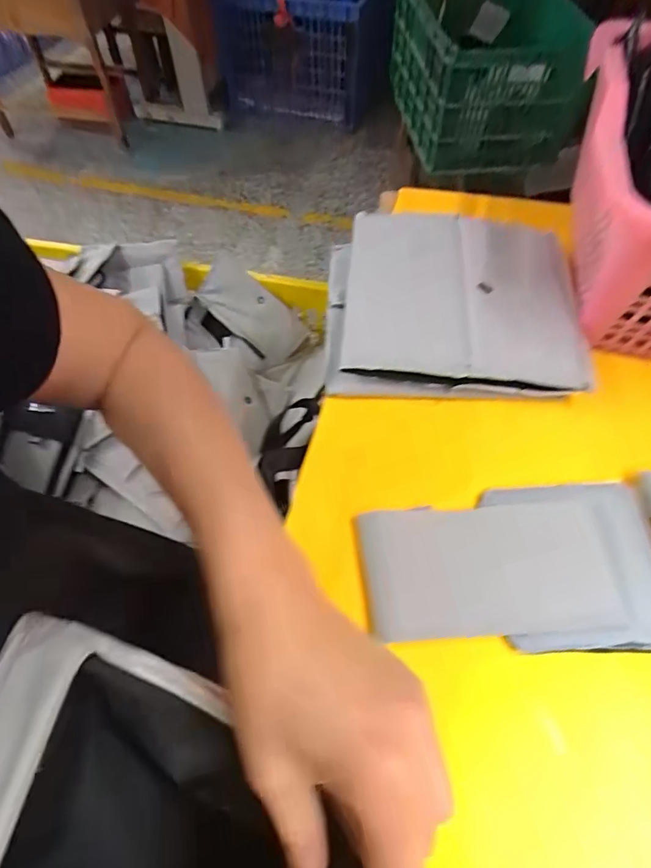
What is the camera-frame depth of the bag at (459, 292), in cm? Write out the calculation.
Edges: (327, 310), (577, 310)
True size parallel to the image plane ≈ 25.8 cm
Size in the image = 577 - 327 = 250 px
Focal length ≈ 480 px
Distance from the camera = focal length * true size / size in the image = 480 * 25.8 / 250 = 49.5 cm
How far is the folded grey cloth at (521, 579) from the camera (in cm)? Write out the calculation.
Edges: (362, 576), (650, 565)
True size parallel to the image plane ≈ 22.3 cm
Size in the image = sqrt((650 - 362)^2 + (576 - 565)^2) = 288 px
Distance from the camera = focal length * true size / size in the image = 480 * 22.3 / 288 = 37.2 cm
